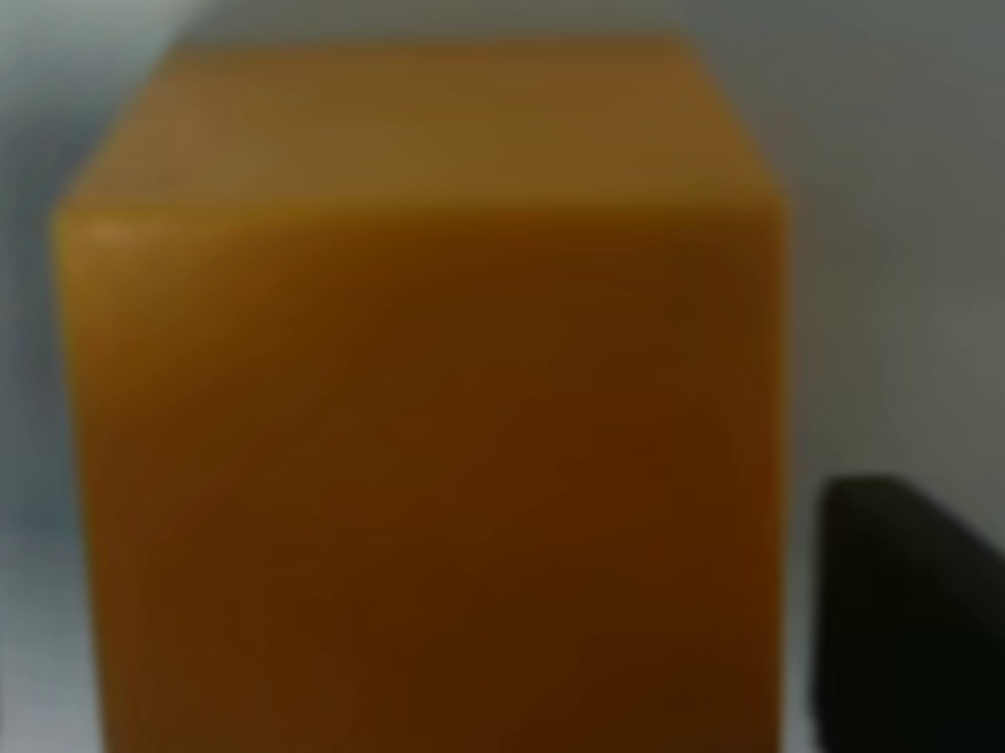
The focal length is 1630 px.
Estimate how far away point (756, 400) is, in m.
0.10
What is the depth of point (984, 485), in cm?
13.4
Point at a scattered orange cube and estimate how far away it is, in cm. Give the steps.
Location: (419, 395)
Opposite edges: (74, 421), (786, 421)
Apparent span = 786 - 74 = 712 px
Real span ≈ 4.5 cm
Depth = focal length * real span / apparent span = 1630 * 4.5 / 712 = 10.3 cm
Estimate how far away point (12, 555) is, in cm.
14.5
